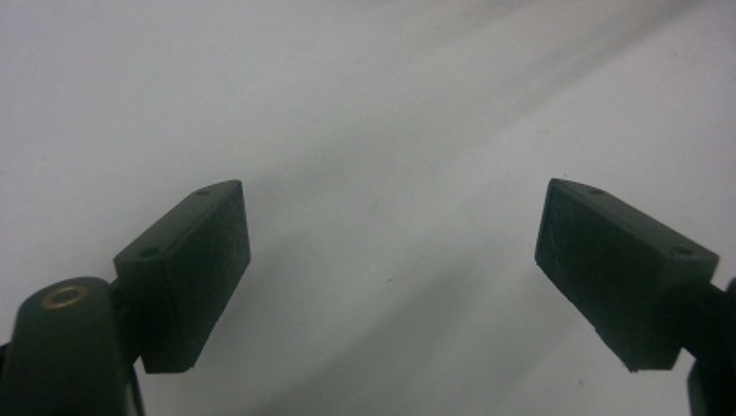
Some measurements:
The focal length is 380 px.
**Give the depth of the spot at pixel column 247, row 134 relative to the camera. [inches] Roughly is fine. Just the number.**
5

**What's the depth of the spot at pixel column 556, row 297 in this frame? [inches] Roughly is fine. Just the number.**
5

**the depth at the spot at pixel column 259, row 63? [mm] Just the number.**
140

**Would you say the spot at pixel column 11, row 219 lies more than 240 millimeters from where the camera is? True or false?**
False.

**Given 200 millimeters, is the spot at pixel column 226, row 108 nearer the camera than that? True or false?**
True.

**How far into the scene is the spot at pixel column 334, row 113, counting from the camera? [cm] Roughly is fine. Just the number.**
14

